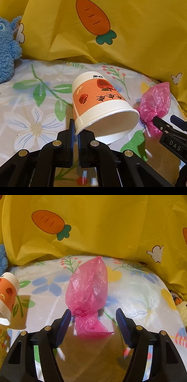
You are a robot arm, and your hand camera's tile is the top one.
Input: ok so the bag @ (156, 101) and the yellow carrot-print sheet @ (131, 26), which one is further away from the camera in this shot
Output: The yellow carrot-print sheet
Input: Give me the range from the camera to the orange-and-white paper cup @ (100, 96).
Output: 0.107 m
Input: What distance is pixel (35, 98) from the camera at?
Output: 0.181 m
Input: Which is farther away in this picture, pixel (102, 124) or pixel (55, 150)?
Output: Pixel (102, 124)
